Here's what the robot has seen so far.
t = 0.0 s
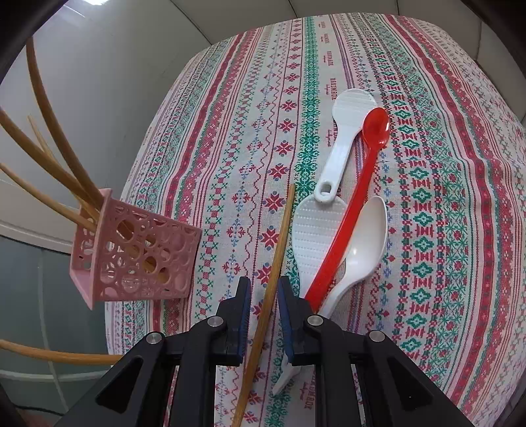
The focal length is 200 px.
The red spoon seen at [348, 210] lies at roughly 13 centimeters from the camera.
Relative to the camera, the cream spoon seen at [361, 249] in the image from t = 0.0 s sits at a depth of 12 centimeters.
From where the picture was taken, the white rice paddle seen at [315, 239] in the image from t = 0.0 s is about 14 centimeters away.
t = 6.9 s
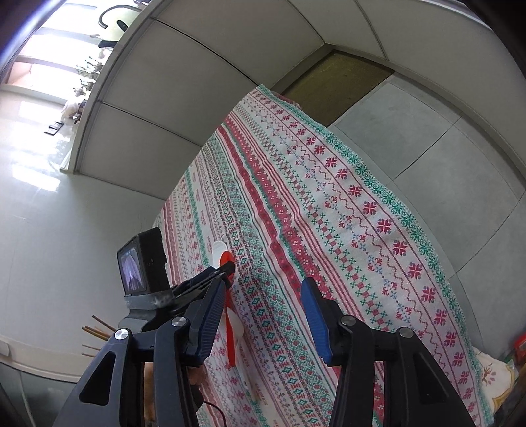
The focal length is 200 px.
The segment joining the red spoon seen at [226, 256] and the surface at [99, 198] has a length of 87 centimeters.
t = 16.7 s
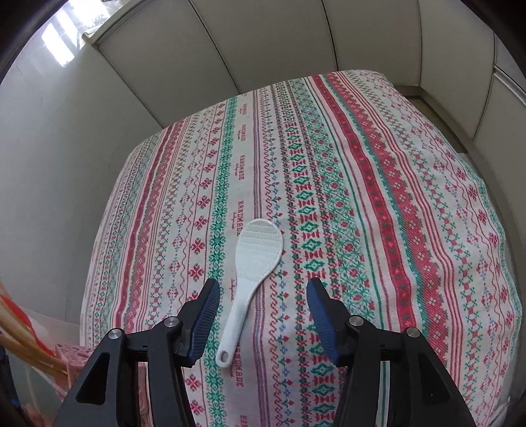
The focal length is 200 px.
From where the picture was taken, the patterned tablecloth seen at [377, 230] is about 16 centimeters away.
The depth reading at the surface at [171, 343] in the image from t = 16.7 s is 6 centimeters.
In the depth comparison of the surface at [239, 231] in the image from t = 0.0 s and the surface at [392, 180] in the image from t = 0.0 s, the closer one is the surface at [392, 180] in the image from t = 0.0 s.
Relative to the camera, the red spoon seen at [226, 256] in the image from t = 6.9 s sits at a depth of 33 centimeters.
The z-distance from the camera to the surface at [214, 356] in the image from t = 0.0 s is 6 centimeters.
